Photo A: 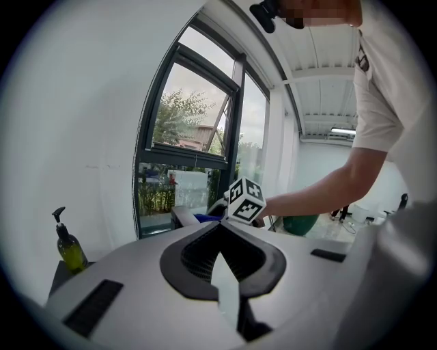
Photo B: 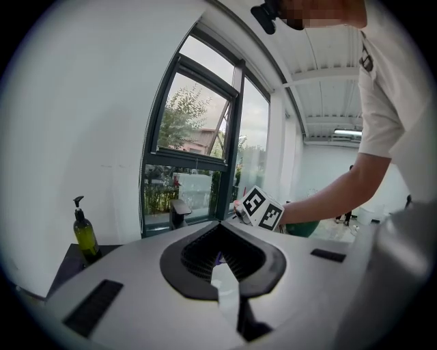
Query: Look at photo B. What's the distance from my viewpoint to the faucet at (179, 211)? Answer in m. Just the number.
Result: 0.3
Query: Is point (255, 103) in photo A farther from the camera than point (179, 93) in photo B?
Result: Yes
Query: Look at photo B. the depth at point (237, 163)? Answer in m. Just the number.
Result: 1.4
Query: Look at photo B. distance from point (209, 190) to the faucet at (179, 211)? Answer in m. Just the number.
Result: 0.9
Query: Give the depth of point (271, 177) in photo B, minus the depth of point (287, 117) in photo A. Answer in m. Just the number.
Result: -0.7
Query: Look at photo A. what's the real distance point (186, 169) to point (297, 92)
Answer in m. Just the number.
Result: 2.6
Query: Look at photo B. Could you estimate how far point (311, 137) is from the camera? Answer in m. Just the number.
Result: 3.1
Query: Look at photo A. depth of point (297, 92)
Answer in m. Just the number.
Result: 1.5
